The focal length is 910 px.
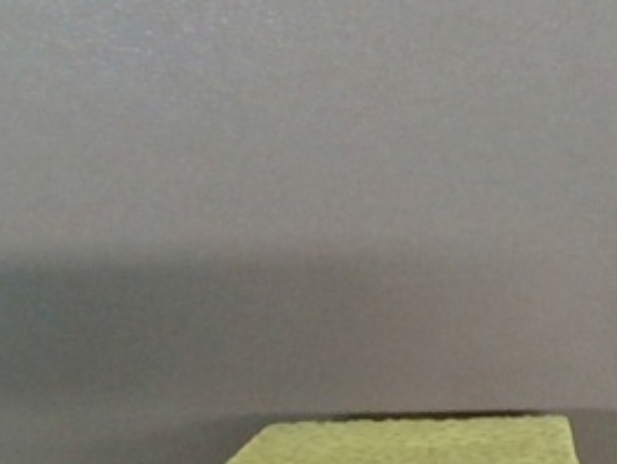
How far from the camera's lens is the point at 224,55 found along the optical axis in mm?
203

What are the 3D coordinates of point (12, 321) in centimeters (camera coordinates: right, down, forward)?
(-6.7, 2.0, 22.5)

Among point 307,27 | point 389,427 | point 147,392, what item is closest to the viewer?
point 389,427

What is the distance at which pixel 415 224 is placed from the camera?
19.5cm

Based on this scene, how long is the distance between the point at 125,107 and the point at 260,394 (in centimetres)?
7.1

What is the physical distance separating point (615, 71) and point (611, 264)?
0.132ft

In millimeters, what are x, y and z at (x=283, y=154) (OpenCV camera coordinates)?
(-5, -17, 202)

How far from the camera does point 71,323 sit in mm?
221

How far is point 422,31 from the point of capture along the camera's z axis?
190 millimetres

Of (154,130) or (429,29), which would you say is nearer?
(429,29)

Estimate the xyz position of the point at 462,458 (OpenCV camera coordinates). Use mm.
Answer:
(25, 37, 149)

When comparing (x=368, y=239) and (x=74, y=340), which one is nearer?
(x=368, y=239)

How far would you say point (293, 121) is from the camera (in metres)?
0.200

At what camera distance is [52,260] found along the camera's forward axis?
0.221 m

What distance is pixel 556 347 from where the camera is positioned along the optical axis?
0.189 meters

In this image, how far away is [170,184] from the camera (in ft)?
0.689

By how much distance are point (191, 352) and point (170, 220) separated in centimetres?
3.0

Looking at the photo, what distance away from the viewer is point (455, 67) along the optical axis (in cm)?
18.9

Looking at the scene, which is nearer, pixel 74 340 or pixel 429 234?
pixel 429 234

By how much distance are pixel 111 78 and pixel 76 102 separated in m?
0.010

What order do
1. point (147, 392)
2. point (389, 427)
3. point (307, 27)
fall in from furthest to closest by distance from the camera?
point (147, 392), point (307, 27), point (389, 427)

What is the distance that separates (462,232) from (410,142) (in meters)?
0.022

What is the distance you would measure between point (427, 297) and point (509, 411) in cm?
3.0
